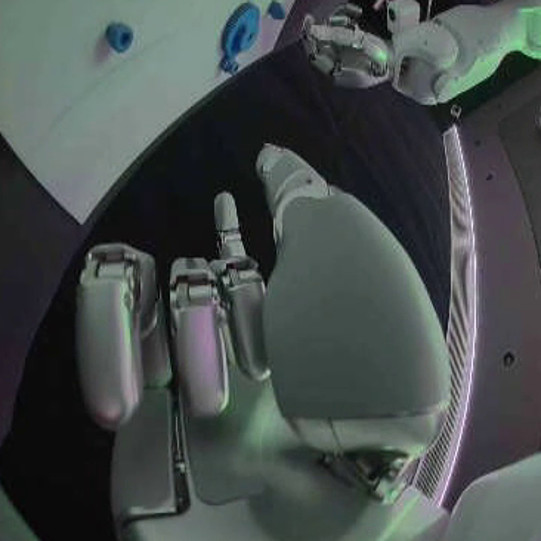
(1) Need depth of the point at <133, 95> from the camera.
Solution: Around 12.6 centimetres.
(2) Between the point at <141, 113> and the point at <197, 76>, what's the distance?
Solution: Around 8.2 centimetres, point to point.
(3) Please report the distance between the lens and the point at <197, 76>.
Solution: That's 18.6 centimetres.
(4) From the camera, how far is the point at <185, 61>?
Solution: I'd estimate 15.1 centimetres.
